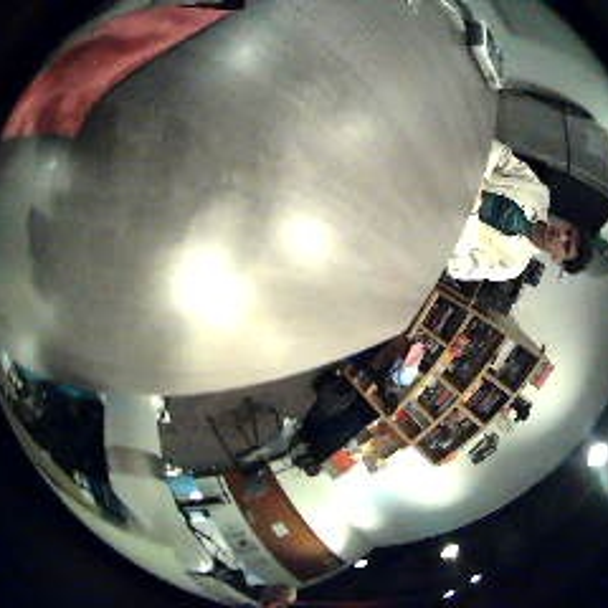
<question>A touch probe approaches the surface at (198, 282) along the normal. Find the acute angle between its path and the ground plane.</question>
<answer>90°.</answer>
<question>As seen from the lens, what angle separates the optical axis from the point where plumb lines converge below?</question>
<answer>47°.</answer>
